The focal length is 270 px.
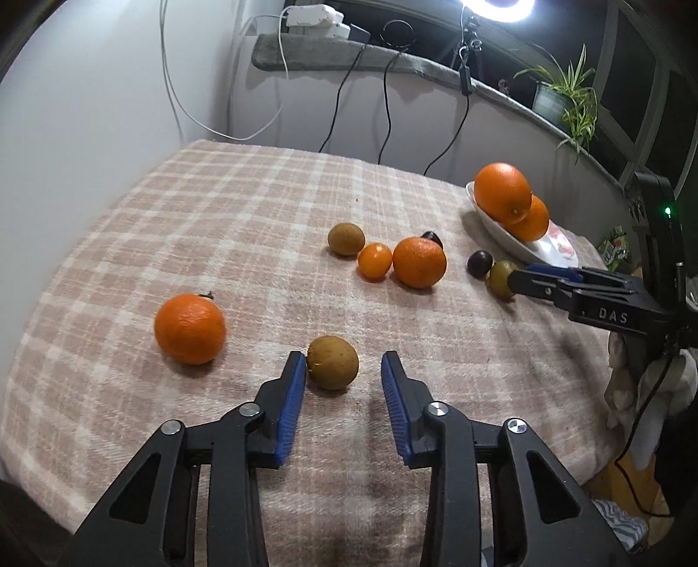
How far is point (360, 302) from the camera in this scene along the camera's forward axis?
6.81 inches

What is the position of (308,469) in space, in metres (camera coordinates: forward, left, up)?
(0.099, 0.016, -0.079)

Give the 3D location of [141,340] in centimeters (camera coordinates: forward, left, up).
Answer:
(11.9, 11.6, -2.9)

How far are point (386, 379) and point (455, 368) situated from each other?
0.071m

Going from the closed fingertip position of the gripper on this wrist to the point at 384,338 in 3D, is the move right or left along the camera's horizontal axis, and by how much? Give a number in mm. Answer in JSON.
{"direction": "right", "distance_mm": 24}

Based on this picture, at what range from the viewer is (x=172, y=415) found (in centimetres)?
9.9

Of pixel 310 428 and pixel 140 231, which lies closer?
pixel 310 428

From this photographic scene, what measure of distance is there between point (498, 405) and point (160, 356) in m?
0.199

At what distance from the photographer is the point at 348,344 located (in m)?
0.127

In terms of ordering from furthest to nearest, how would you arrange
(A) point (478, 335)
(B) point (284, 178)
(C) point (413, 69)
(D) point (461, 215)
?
(C) point (413, 69), (D) point (461, 215), (B) point (284, 178), (A) point (478, 335)

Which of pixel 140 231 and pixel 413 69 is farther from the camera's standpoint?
pixel 413 69

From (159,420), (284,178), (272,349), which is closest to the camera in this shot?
(159,420)

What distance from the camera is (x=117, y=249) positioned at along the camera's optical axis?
0.520 ft

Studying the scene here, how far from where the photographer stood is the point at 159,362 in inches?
4.50

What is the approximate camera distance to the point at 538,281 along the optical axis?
163 millimetres

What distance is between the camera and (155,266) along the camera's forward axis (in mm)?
157

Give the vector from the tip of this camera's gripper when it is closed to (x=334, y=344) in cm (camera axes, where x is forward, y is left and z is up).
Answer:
(-0.7, 0.4, 1.0)

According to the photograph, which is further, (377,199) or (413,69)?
(413,69)

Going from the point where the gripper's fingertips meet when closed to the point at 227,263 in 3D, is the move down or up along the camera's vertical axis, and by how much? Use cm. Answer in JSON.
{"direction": "up", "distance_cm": 5.4}

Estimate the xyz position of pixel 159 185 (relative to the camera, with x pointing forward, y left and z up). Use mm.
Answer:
(230, 205, 116)

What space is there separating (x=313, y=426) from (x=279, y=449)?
51mm

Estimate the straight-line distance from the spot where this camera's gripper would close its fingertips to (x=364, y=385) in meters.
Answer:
0.018

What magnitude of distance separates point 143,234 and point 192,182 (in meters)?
0.097

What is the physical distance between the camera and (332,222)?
9.15 inches

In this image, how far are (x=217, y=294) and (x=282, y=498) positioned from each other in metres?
0.122

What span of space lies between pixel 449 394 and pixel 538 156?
0.653 meters

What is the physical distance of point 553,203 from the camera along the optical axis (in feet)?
1.804
